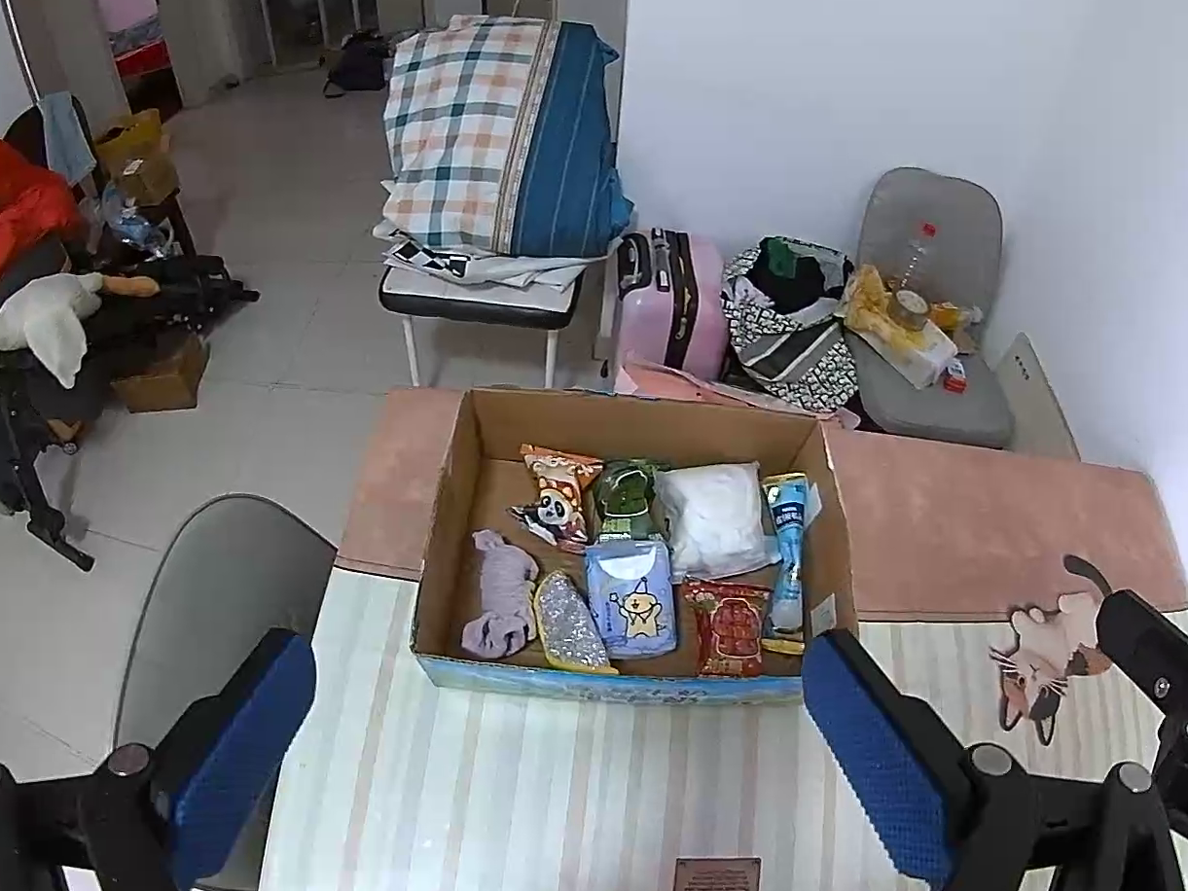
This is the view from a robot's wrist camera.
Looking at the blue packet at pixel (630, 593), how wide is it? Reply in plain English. About 6.9 centimeters.
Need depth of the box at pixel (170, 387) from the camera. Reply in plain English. Depth: 153.5 centimeters.
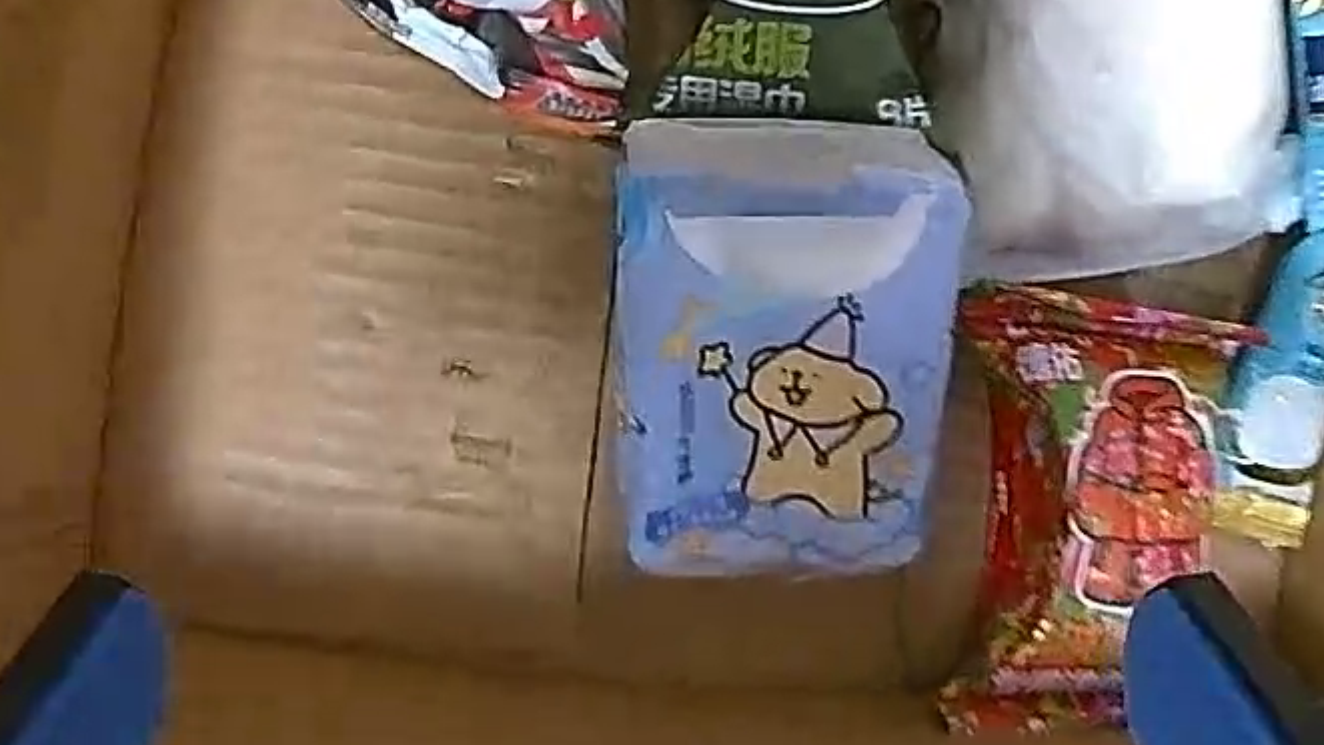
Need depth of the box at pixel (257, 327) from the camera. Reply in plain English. Depth: 28.5 centimeters.
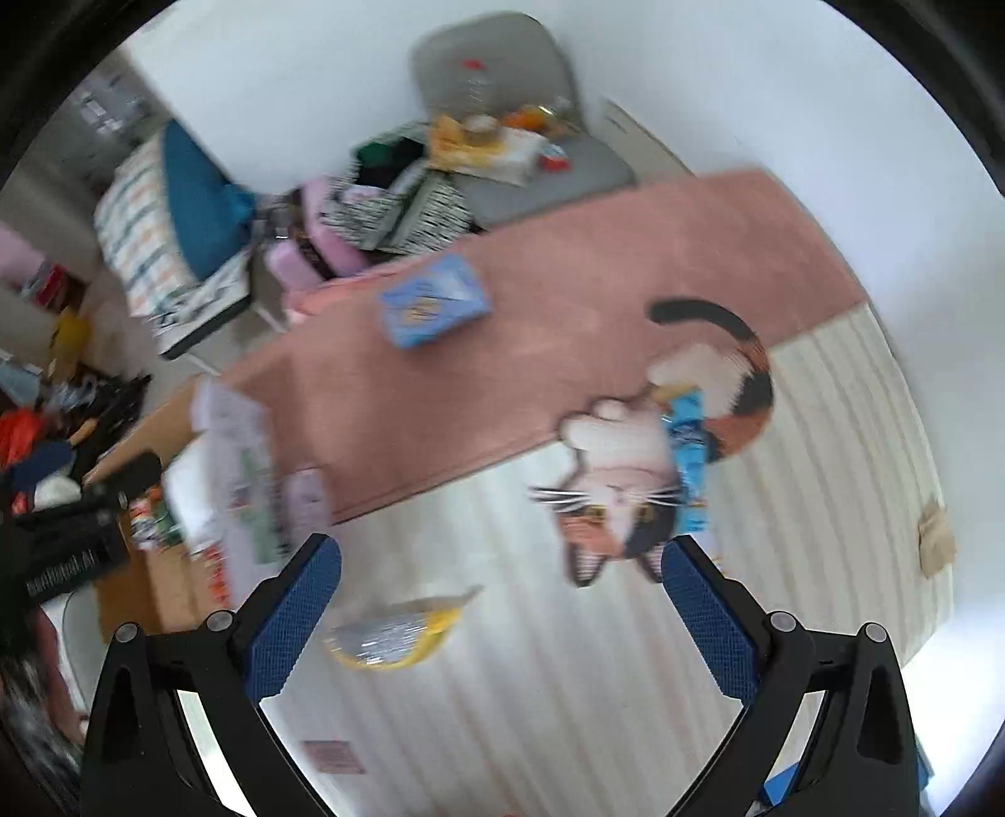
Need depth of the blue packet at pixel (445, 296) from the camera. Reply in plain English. Depth: 35.0 centimeters.
